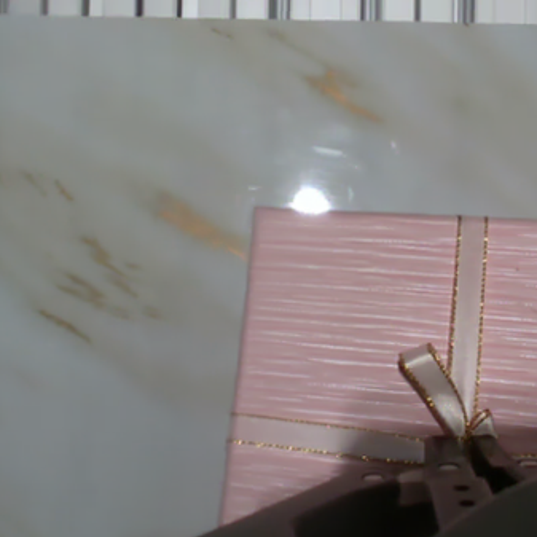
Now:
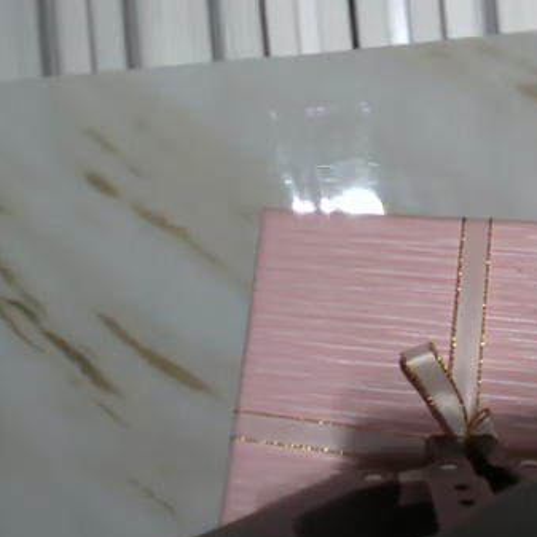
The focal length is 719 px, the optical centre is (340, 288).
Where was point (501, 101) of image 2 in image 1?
[279, 88]
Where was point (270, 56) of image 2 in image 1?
[42, 15]
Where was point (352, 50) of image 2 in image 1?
[131, 18]
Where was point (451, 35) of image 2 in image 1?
[236, 15]
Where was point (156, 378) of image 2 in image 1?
out of view
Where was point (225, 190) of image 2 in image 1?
out of view
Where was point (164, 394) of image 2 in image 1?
out of view
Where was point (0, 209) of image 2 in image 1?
out of view
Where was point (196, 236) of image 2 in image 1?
out of view
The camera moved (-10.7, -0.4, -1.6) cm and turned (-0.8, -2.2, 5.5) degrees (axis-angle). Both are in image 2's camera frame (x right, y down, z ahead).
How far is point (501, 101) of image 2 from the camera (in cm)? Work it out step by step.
Same point in image 1: (279, 88)
Lens distortion: small
Corrected for the turn = (279, 88) rotated by (0.8, 2.2, -5.5) degrees = (287, 83)
Shift in x = 287 − 501 = -214 px
Pixels from centre = 287 − 340 = -53 px
Depth = (focal length × move right − pixels from centre × move ahead) / shift = (719 × (-10.7) − (-53) × (-1.6)) / (-214) = (-7693.3 − 84.8) / (-214) = -7778.1 / (-214) = 36.3 cm
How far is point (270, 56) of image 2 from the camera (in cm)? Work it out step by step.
Same point in image 1: (42, 15)
Lens distortion: small
Corrected for the turn = (42, 15) rotated by (0.8, 2.2, -5.5) degrees = (48, 36)
Shift in x = 48 − 270 = -222 px
Pixels from centre = 48 − 340 = -292 px
Depth = (focal length × move right − pixels from centre × move ahead) / shift = (719 × (-10.7) − (-292) × (-1.6)) / (-222) = (-7693.3 − 467.2) / (-222) = -8160.5 / (-222) = 36.8 cm
